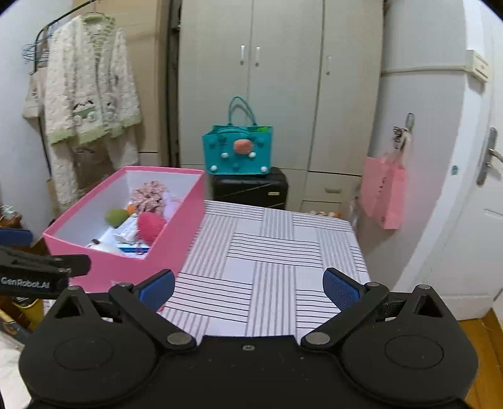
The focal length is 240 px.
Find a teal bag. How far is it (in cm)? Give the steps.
Location: (234, 149)
Opposite edges: (204, 135), (272, 136)
Size in pixels = √((272 - 204)² + (136 - 135)²) = 68 px
Physical size ≈ 28.3 cm
Depth = focal length × physical size / size in pixels = 240 × 28.3 / 68 = 99.9 cm
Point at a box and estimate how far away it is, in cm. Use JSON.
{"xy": [82, 223], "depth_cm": 35.3}
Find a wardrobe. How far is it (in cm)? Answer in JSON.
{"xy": [304, 61], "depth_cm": 90.7}
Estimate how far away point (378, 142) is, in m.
1.056
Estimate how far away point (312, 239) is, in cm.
47.6
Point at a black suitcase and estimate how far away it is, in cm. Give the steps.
Location: (268, 191)
Opposite edges: (210, 179), (288, 189)
Size in pixels = √((288 - 210)² + (189 - 179)²) = 79 px
Physical size ≈ 34.9 cm
Depth = focal length × physical size / size in pixels = 240 × 34.9 / 79 = 106.0 cm
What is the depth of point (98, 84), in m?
0.778
